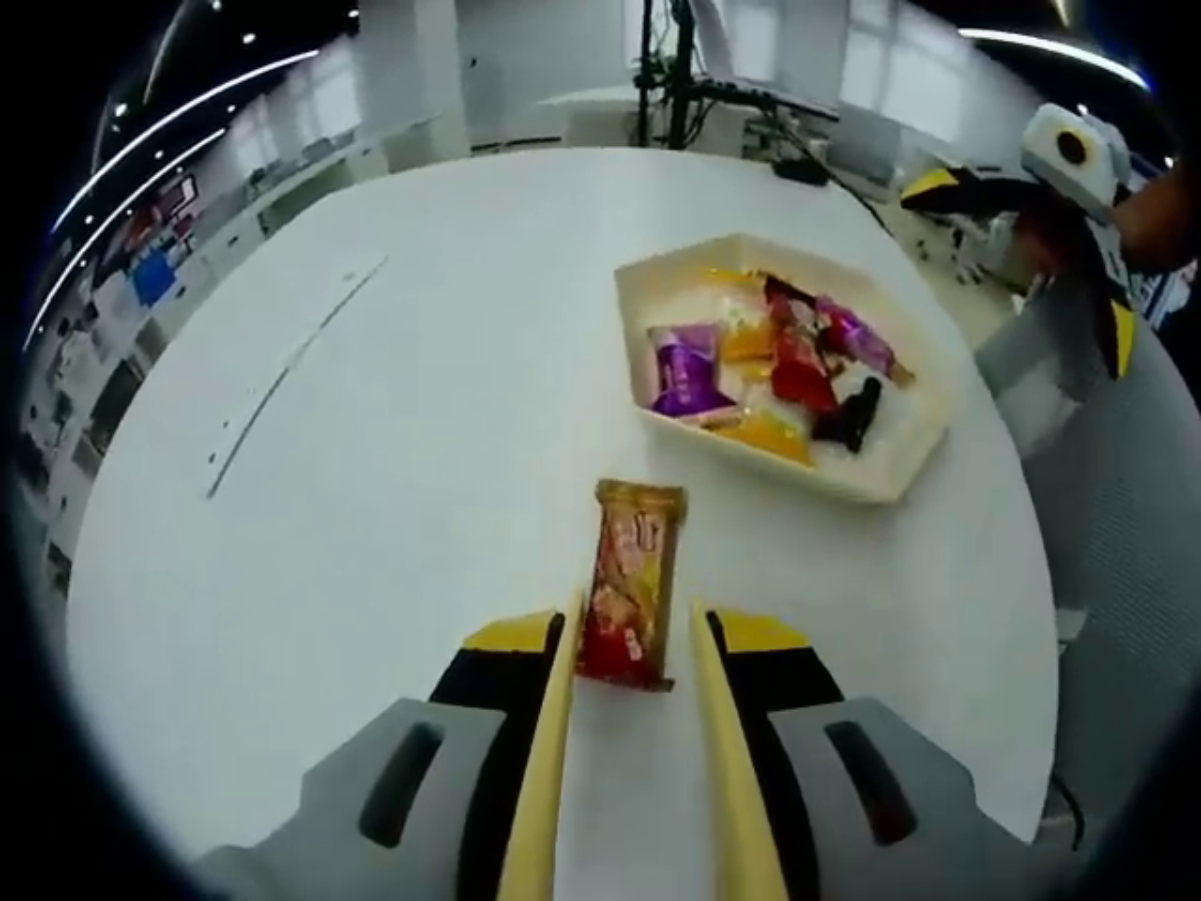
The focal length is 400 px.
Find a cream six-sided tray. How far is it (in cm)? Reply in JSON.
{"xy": [882, 479], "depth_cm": 15.8}
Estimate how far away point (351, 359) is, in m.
0.236
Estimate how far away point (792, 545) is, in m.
0.159
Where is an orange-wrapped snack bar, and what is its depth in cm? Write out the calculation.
Pixel: (631, 582)
Endpoints: (593, 580), (671, 588)
Size in pixels = √((671 − 593)² + (588 − 580)²) = 78 px
Physical size ≈ 2.9 cm
Depth = focal length × physical size / size in pixels = 400 × 2.9 / 78 = 14.9 cm
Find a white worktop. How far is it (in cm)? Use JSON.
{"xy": [376, 470], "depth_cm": 18.2}
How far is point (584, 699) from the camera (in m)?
0.125
